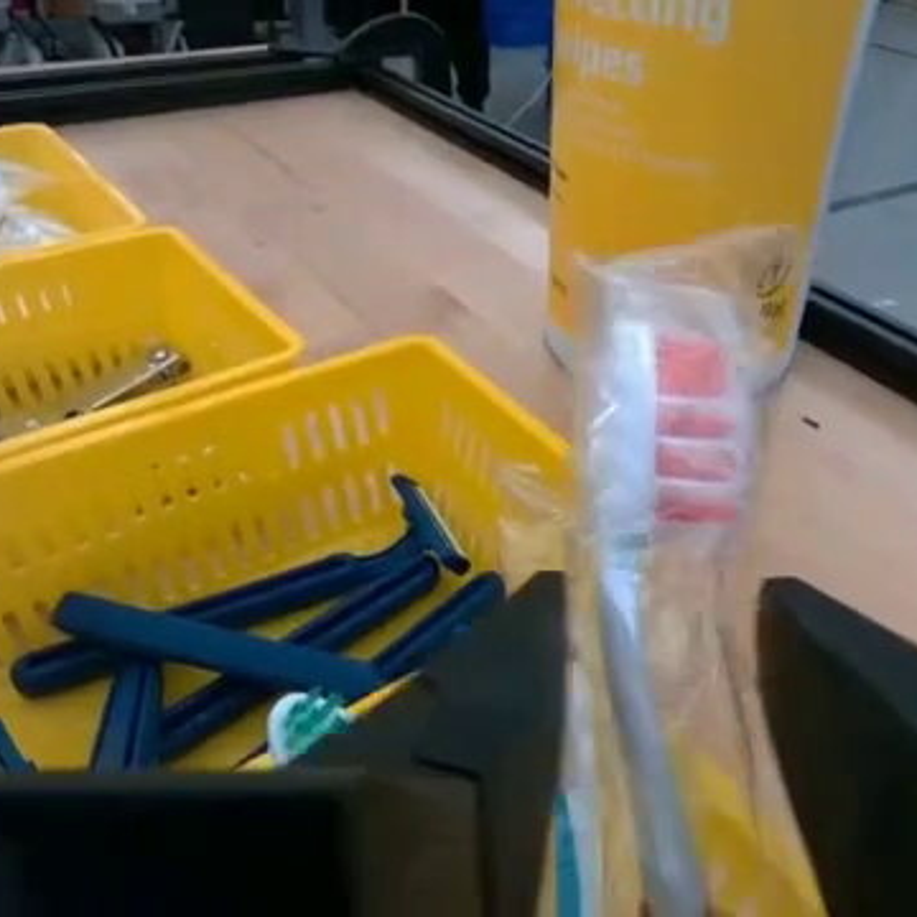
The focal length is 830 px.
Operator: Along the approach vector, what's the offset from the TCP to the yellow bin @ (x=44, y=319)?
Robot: 18.5 cm
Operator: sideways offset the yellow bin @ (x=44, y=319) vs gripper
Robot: left by 19.4 cm
